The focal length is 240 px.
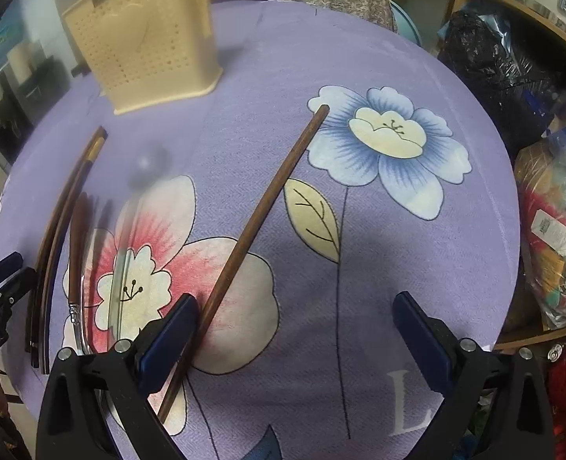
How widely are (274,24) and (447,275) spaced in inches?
16.88

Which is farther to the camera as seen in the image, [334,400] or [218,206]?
[218,206]

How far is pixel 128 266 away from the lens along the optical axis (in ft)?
0.428

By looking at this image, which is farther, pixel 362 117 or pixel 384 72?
pixel 384 72

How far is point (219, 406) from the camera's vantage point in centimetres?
9.4

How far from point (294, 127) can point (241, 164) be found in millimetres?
51

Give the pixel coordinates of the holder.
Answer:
(150,39)

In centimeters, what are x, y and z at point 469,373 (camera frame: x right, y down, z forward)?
(5.6, 4.5, 4.7)

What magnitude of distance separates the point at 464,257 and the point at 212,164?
0.180 m

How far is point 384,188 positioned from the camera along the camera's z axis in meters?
0.144

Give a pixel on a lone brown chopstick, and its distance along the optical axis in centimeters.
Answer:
[255,224], 13.7 centimeters

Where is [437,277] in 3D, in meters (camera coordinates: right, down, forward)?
(0.088, 0.028, 0.116)

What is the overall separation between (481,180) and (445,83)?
0.159 metres

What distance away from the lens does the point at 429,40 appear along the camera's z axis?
64.5cm

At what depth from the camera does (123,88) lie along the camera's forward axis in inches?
7.18

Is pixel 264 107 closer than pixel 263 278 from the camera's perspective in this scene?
No

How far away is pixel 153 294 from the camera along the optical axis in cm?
12.2

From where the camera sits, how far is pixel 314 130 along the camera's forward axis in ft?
0.552

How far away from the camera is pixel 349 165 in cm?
15.3
